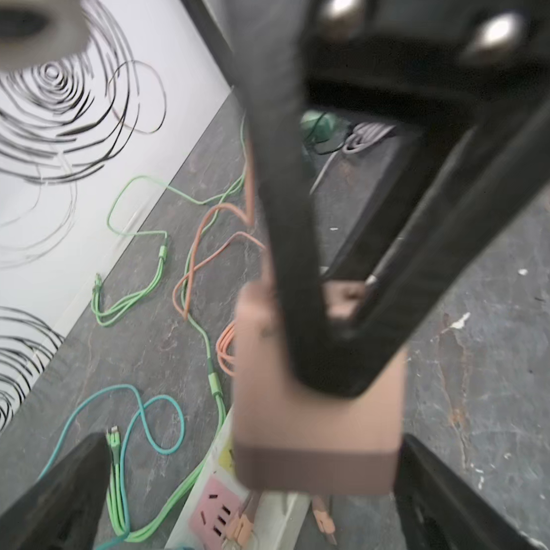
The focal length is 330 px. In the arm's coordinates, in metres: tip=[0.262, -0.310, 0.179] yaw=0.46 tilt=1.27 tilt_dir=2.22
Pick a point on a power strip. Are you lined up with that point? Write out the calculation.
Power strip: at (281, 509)
Where the gripper would land if lowered vertically: (392, 521)
Error right in the picture ≈ -0.060 m
Error up in the picture ≈ 0.007 m
Picture right, in the arm's axes = (cos(yaw), sin(yaw)) = (cos(0.46), sin(0.46)) = (0.896, 0.444)
Picture up, in the arm's axes = (-sin(yaw), cos(yaw)) = (-0.444, 0.896)
Move = error right × picture right + error up × picture up = -0.060 × (0.896, 0.444) + 0.007 × (-0.444, 0.896) = (-0.057, -0.020) m
New position = tip + move = (0.262, -0.310) + (-0.057, -0.020) = (0.205, -0.330) m
Distance to move = √((-0.057)² + (-0.020)²) = 0.060 m
Lined up (within 0.02 m)? 0.060 ≥ 0.02, so no
